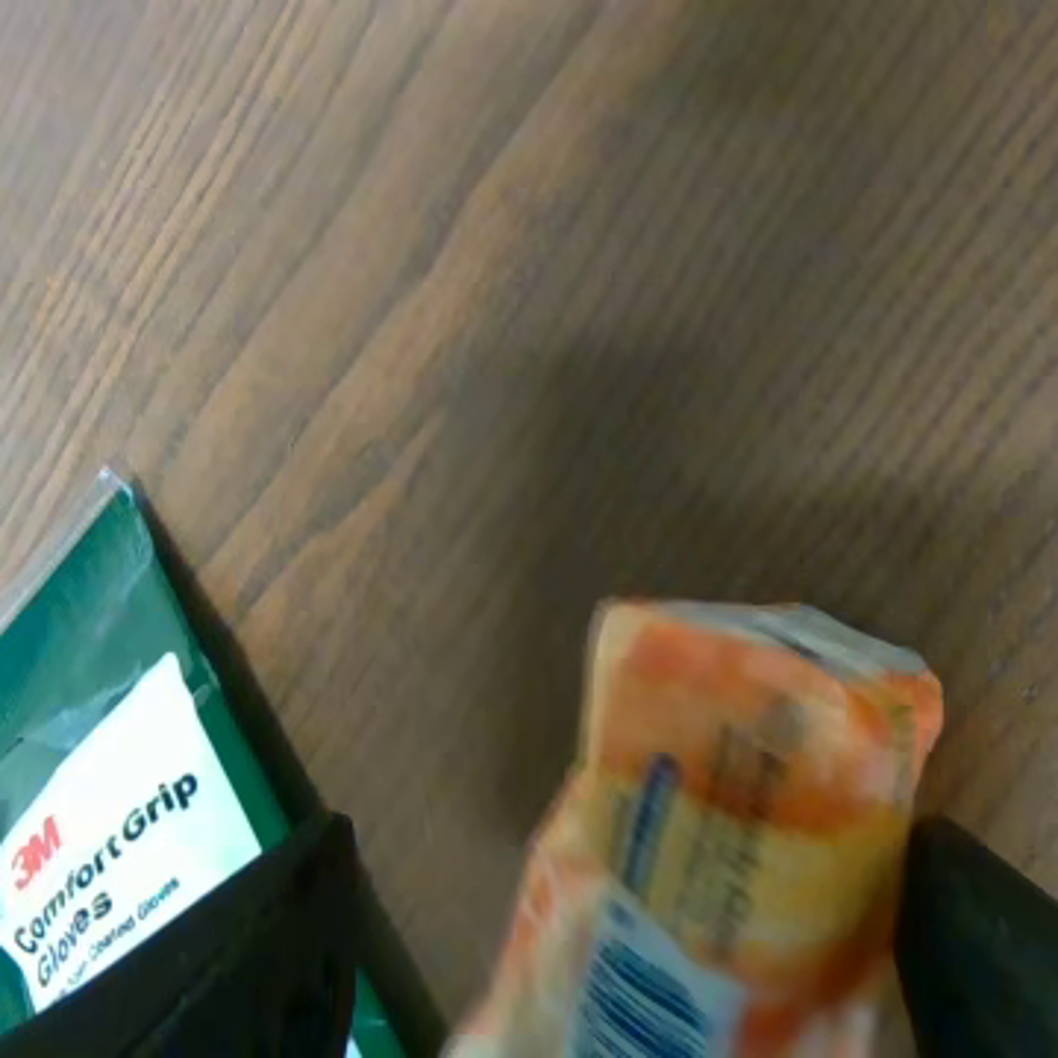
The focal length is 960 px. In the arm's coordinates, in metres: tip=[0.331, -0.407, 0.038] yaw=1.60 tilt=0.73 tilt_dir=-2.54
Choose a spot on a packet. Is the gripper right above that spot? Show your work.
Packet: pixel (700, 938)
Where the gripper would land: (609, 867)
Error right in the picture ~ 0.013 m
Error up in the picture ~ -0.003 m
Picture right, in the arm's axes = (cos(yaw), sin(yaw)) = (cos(1.60), sin(1.60)) = (-0.029, 1.000)
Picture up, in the arm's axes = (-sin(yaw), cos(yaw)) = (-1.000, -0.029)
Move = error right * picture right + error up * picture up = 0.013 * (-0.029, 1.000) + (-0.003) * (-1.000, -0.029) = (0.003, 0.013) m
Target = tip + move = (0.331, -0.407) + (0.003, 0.013) = (0.334, -0.394) m
Length of the move = sqrt(0.003**2 + 0.013**2) = 0.013 m
Lined up (within 0.02 m)? 0.013 < 0.02, so yes
